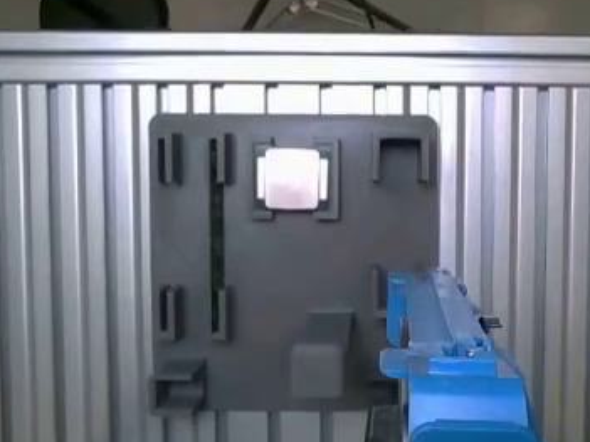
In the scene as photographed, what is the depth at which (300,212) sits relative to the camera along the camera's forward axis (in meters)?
0.48

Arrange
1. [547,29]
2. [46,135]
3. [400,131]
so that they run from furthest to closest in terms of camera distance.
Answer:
1. [547,29]
2. [46,135]
3. [400,131]

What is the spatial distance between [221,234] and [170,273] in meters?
0.05

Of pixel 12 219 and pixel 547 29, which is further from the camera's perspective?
pixel 547 29

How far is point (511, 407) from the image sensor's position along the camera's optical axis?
10.9 centimetres

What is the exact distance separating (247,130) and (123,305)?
0.16 meters

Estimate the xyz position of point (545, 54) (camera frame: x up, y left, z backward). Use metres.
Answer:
(0.123, -0.183, -0.470)

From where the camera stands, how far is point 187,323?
1.619 ft

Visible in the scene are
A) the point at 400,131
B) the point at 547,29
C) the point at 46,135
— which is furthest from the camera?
the point at 547,29

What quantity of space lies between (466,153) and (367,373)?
0.18 meters

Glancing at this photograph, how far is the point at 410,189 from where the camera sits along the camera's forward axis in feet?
1.55

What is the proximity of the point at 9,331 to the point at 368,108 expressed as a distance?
0.31m

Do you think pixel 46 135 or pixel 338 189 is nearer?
pixel 338 189

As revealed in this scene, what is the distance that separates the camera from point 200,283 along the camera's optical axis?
49.0cm

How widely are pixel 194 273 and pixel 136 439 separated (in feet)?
0.43

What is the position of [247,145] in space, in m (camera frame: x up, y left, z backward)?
(0.054, 0.032, -0.483)

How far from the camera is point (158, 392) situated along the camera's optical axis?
467 millimetres

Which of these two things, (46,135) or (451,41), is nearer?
(451,41)

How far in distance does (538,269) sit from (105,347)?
323mm

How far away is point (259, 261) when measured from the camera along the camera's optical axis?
486 millimetres

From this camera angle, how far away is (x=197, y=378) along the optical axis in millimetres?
480

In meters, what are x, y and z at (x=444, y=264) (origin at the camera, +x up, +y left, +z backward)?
(-0.032, -0.110, -0.481)

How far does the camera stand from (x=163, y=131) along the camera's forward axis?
19.25 inches
